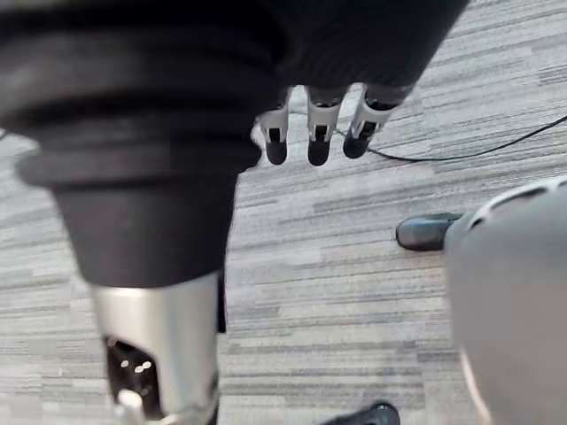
### What's the depth of point (388, 190) in this frame? No need to be exact. Tell me briefly.
It's 58 centimeters away.

### distance point (388, 190) and point (301, 333)
No need to be exact. Tell me briefly.
They're about 36 centimeters apart.

### Going by depth from the camera, is point (243, 173) the nearer one relative to point (301, 333)? (Y/N)
N.

### Along the optical axis, what's the offset from point (278, 146) to point (267, 294)? No need to be exact. Tell me briefly.
My estimate is 43 centimeters.

### depth of point (347, 343)
No need to be exact. Tell me briefly.
I'd estimate 56 centimeters.

### If I'm looking through this camera, how far away is point (40, 215)? No need to be exact. Tell me briefly.
82 centimeters.

